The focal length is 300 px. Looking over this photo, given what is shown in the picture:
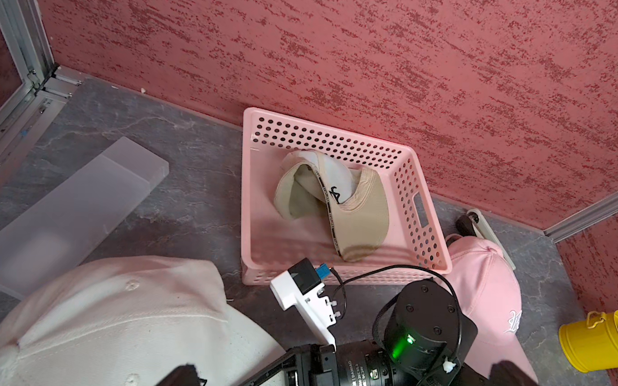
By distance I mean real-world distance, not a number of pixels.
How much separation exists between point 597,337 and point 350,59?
2.239 ft

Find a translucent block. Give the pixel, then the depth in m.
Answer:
[65, 213], 0.383 m

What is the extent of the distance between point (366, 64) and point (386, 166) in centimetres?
21.7

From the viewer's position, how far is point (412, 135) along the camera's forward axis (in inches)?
23.27

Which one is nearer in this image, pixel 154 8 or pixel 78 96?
pixel 154 8

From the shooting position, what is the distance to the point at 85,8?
0.471 metres

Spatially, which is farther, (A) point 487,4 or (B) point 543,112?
(B) point 543,112

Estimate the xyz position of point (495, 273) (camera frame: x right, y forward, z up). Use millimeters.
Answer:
(318, 475, -128)

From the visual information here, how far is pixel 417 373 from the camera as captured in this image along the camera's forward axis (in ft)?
0.830

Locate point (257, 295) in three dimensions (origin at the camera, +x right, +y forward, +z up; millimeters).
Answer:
(-69, 427, -134)

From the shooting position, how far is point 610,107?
0.500m

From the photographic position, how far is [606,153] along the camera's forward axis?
0.583 meters

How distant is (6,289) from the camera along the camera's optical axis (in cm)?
33.4

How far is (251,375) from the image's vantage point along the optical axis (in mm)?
284

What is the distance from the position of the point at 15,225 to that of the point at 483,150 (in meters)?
0.733

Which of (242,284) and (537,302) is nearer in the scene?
(242,284)

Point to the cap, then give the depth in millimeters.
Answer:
(93,350), 242 millimeters

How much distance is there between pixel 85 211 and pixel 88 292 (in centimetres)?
16.3

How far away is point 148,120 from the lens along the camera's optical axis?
0.518m
